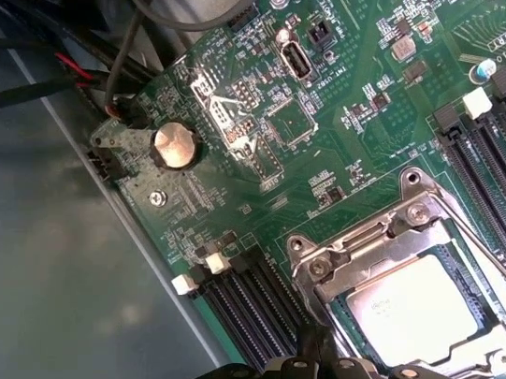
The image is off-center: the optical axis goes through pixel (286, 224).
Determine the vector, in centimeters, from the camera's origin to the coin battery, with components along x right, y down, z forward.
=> (-4.9, -3.5, 16.4)
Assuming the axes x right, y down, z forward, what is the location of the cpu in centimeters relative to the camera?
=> (5.3, 3.5, 15.2)
